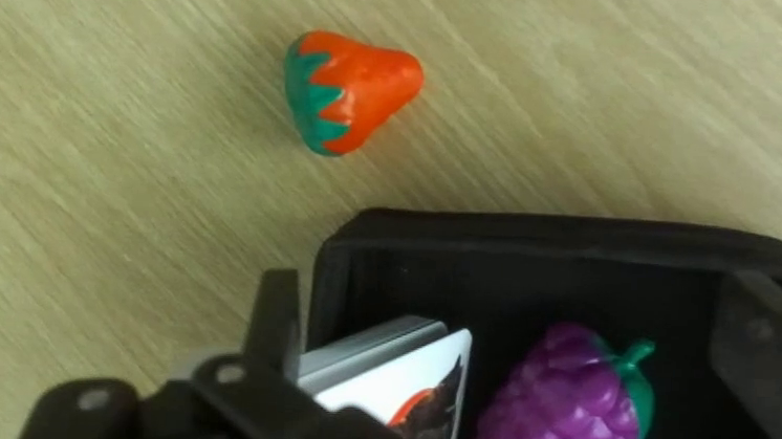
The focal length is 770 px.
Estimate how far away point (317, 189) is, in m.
0.311
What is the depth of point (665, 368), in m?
0.294
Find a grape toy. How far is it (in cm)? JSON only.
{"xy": [564, 400], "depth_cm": 25.7}
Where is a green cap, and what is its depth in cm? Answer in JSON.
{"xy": [318, 101], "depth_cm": 26.0}
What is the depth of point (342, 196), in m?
0.310
